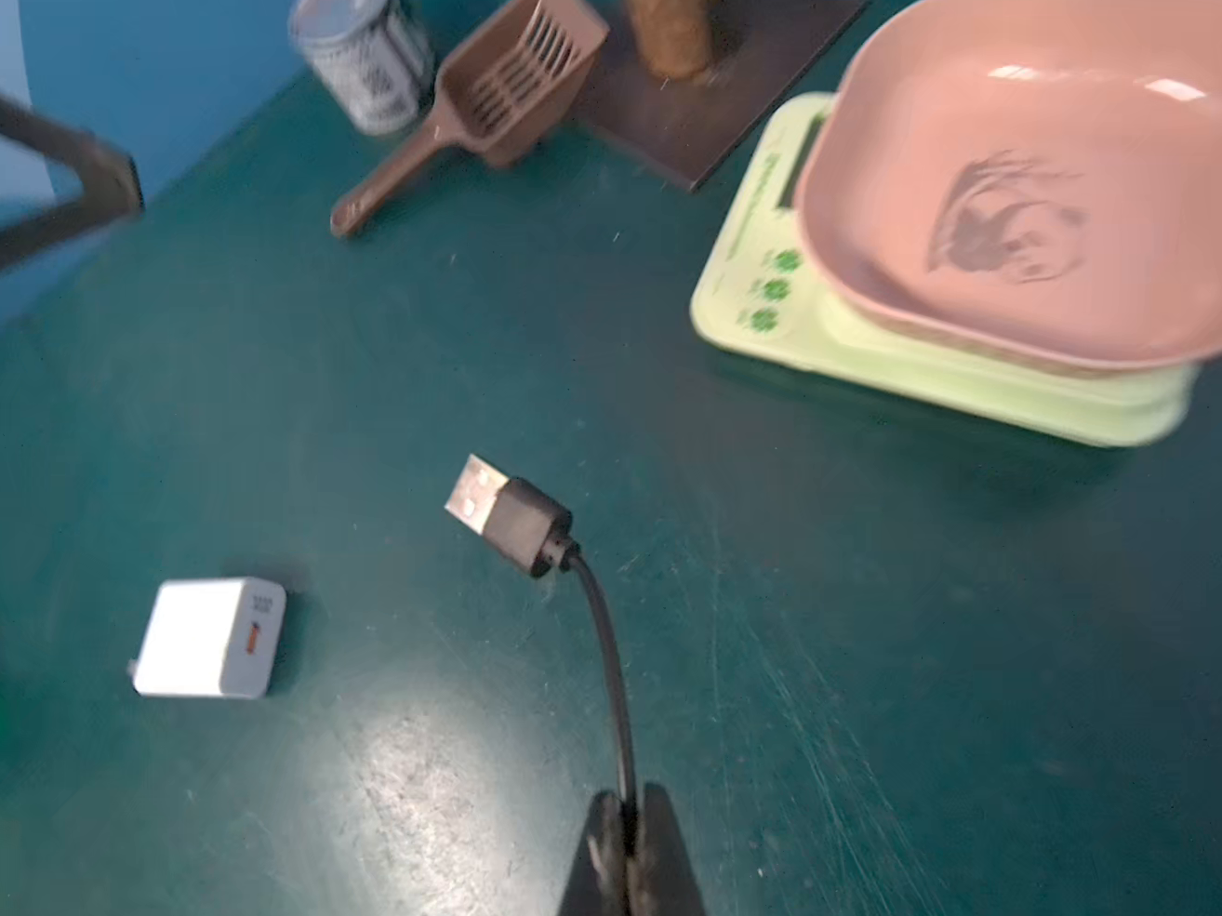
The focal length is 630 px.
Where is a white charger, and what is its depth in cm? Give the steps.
Position in the image: (211, 636)
Edge pixels: (144, 635), (279, 639)
Span in the image = sqrt((279 - 144)^2 + (639 - 635)^2) = 135 px
Physical span: about 6.5 cm
Depth = focal length * physical span / span in the image = 630 * 6.5 / 135 = 30.3 cm
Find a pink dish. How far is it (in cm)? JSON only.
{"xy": [1076, 168], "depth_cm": 23.9}
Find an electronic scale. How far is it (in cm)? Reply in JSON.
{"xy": [737, 285], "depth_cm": 29.1}
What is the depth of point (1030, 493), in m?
0.241
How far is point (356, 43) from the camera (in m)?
0.383
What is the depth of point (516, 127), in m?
0.368
